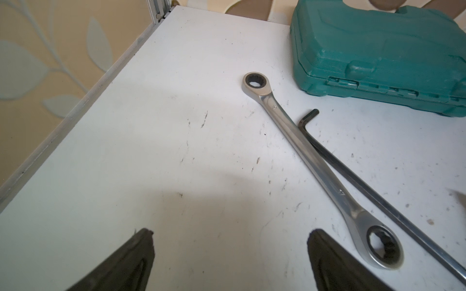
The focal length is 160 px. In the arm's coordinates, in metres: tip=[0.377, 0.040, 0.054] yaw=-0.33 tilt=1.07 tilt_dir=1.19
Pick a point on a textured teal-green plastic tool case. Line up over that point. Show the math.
Textured teal-green plastic tool case: pixel (386, 57)
Where the gripper would land: (228, 243)
Gap right in the picture ~ 0.178 m
Gap up in the picture ~ 0.171 m
Picture right, in the arm's axes = (cos(yaw), sin(yaw)) = (cos(-0.33), sin(-0.33)) = (0.946, -0.324)
Picture up, in the arm's axes = (-sin(yaw), cos(yaw)) = (0.324, 0.946)
Move = gap right * picture right + gap up * picture up = 0.178 * (0.946, -0.324) + 0.171 * (0.324, 0.946) = (0.224, 0.104) m
New position = tip + move = (0.377, 0.040) + (0.224, 0.104) = (0.601, 0.144) m
Distance to move = sqrt(0.224**2 + 0.104**2) = 0.247 m
Lined up to begin with (within 0.02 m)? 0.247 >= 0.02, so no
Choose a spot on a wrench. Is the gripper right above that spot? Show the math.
Wrench: pixel (364, 225)
Where the gripper would land: (228, 243)
Gap right in the picture ~ 0.117 m
Gap up in the picture ~ 0.011 m
Picture right, in the arm's axes = (cos(yaw), sin(yaw)) = (cos(-0.33), sin(-0.33)) = (0.946, -0.324)
Picture up, in the arm's axes = (-sin(yaw), cos(yaw)) = (0.324, 0.946)
Move = gap right * picture right + gap up * picture up = 0.117 * (0.946, -0.324) + 0.011 * (0.324, 0.946) = (0.114, -0.028) m
New position = tip + move = (0.377, 0.040) + (0.114, -0.028) = (0.491, 0.012) m
Distance to move = sqrt(0.114**2 + (-0.028)**2) = 0.117 m
Lined up (within 0.02 m)? 0.117 >= 0.02, so no
